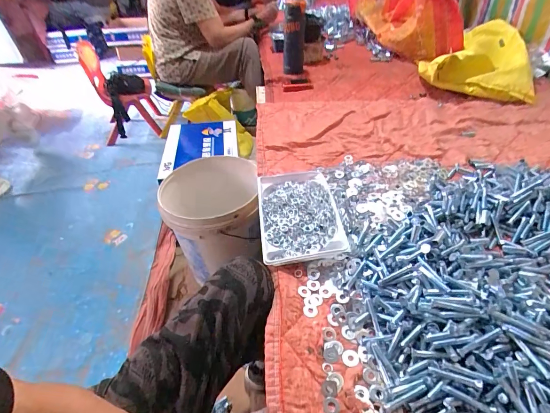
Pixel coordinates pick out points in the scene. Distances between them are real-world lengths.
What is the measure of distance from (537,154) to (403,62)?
1.894 ft

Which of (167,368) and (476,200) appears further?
(476,200)

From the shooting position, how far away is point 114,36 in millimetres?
1449

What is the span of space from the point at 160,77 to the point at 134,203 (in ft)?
1.70

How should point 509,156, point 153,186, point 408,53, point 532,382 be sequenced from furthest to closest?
1. point 153,186
2. point 408,53
3. point 509,156
4. point 532,382

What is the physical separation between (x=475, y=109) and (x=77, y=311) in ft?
4.25

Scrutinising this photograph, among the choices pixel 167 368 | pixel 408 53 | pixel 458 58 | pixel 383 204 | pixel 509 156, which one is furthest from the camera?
pixel 408 53

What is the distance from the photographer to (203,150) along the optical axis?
1.20 metres

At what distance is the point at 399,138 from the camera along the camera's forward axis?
2.624ft

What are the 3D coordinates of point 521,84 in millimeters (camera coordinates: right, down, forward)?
(672, -331, 857)

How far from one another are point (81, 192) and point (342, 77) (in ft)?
3.62

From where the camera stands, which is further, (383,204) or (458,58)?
(458,58)

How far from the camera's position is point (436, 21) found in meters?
1.00

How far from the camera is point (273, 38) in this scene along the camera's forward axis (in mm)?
1066

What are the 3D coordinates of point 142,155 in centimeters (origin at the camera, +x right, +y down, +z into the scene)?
(-61.3, -23.5, 145.0)

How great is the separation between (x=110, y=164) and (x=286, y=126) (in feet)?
3.11

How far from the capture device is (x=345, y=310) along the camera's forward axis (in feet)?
1.62

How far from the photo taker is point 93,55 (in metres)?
1.36

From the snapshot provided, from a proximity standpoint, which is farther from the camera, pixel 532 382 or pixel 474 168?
pixel 474 168

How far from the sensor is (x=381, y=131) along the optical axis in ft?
2.65

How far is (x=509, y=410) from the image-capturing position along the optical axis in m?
0.36

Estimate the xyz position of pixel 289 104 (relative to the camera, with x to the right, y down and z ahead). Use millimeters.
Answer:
(43, -306, 941)

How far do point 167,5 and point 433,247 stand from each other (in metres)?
1.08
